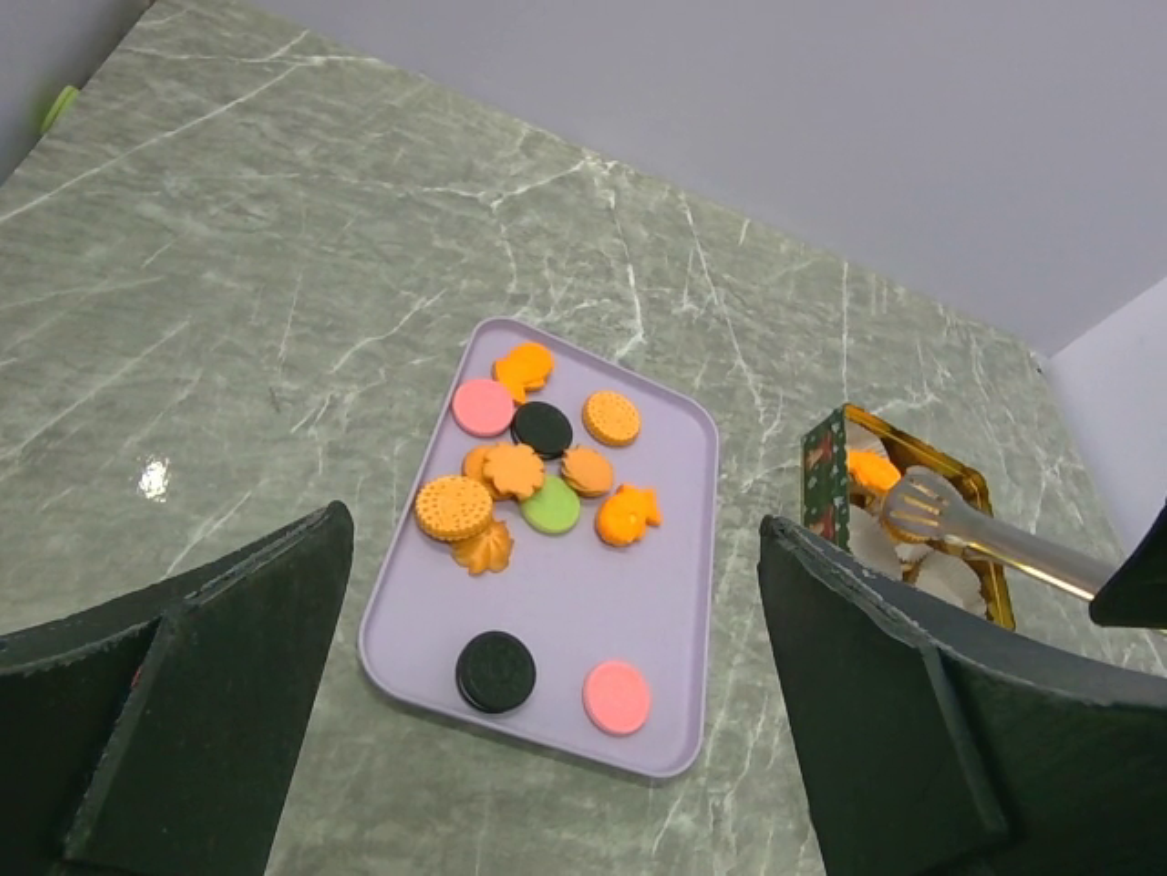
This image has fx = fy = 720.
Is the orange cookie located at (451, 506) thinner than 2 cm across? (Y/N) N
Does the orange cookie located at (451, 506) need to move down or up in the image so that it reaches the black cookie located at (496, 665)? down
is a 8.7 cm opening between the fingers wide enough for the black cookie located at (496, 665)? (Y/N) Y
